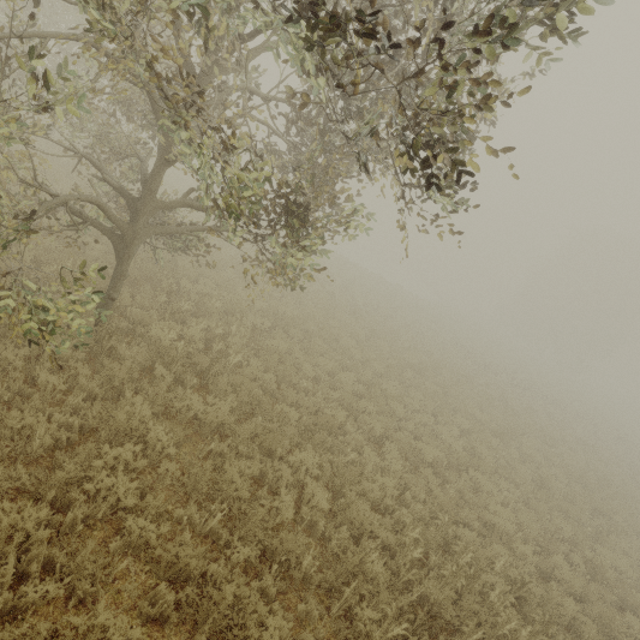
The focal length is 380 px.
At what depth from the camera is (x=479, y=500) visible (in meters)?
9.82

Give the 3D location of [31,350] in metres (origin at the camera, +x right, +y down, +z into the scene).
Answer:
(-4.34, 0.45, 5.53)

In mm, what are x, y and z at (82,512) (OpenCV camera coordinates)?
(-2673, 2148, 4241)

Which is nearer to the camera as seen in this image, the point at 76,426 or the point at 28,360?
the point at 76,426

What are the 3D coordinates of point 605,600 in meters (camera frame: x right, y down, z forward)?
(6.29, 6.21, 9.22)

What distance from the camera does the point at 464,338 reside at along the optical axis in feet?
107

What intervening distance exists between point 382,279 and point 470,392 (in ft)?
65.4

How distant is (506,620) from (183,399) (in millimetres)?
6219

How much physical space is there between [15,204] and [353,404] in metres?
7.56

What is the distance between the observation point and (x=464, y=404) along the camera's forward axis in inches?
614

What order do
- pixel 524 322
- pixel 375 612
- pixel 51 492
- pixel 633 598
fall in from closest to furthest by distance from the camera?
pixel 51 492 < pixel 375 612 < pixel 633 598 < pixel 524 322

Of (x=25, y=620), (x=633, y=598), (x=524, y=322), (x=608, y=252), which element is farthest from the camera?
(x=524, y=322)

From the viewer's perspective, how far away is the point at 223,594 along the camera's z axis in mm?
4211

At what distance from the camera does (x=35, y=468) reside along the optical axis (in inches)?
176

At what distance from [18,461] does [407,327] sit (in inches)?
840

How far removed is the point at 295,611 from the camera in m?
5.15

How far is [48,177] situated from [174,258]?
477 centimetres

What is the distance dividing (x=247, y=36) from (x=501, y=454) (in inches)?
562

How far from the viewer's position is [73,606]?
12.6 feet

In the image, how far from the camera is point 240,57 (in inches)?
165

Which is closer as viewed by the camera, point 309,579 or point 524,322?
point 309,579

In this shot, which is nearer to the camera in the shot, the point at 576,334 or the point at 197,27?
the point at 197,27
